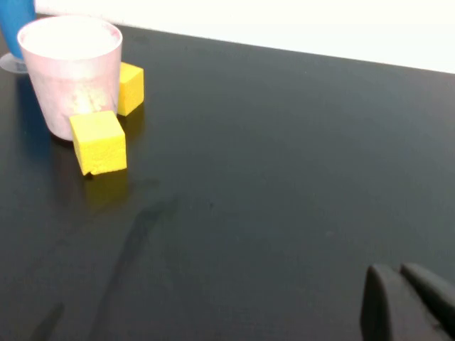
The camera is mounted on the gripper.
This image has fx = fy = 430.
**Question:** Jaw opening for the pale pink cup in centimetres?
**Answer:** A gripper closing on the pale pink cup needs an opening of about 7.1 cm.

**Question:** What's the z-distance of the pale pink cup from the camera in centimetres?
**Answer:** The depth of the pale pink cup is 33.1 cm.

